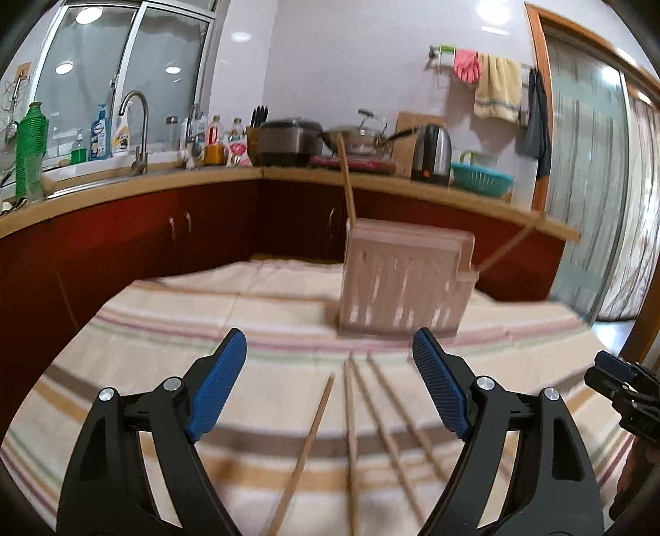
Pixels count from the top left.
Question: What's the depth of the point at 160,328 in this frame?
Answer: roughly 29.3 cm

Question: I'm wondering how far the point at 324,115 is from the point at 217,256.
Answer: roughly 103.1 cm

Question: Could you tell me how far apart the point at 444,85 and the point at 223,391 really are?
Answer: roughly 142.9 cm

